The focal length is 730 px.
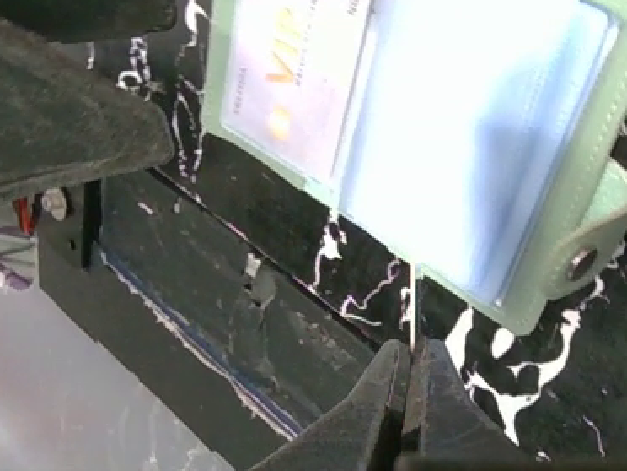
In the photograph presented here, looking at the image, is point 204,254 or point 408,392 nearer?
point 408,392

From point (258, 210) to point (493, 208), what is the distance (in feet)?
0.391

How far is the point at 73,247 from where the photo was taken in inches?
16.48

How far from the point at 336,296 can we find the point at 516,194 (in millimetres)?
98

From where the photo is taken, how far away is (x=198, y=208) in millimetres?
339

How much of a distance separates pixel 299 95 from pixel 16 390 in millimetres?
386

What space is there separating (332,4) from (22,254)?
1.034ft

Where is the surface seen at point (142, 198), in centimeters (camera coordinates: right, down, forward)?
(-8.0, -1.7, 37.3)

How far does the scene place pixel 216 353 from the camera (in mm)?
354

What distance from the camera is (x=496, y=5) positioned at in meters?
0.193

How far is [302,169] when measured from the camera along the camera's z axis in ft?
0.879

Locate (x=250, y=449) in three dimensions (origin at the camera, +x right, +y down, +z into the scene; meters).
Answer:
(-0.028, 0.100, 0.348)

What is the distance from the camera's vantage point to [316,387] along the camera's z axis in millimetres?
307

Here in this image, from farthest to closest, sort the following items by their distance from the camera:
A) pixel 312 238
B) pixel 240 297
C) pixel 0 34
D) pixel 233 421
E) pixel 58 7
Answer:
pixel 233 421, pixel 240 297, pixel 312 238, pixel 58 7, pixel 0 34

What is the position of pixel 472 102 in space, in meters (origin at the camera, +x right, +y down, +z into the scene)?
(0.046, -0.038, 0.206)

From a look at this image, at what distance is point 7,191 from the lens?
0.520 ft

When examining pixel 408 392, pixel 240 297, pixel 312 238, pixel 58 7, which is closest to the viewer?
pixel 408 392

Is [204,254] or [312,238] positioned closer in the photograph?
[312,238]

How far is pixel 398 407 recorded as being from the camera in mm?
102

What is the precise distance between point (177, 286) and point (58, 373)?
0.166 metres

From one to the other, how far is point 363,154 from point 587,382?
10.2 centimetres

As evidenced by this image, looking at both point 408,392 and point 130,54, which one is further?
point 130,54

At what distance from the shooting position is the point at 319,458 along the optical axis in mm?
84
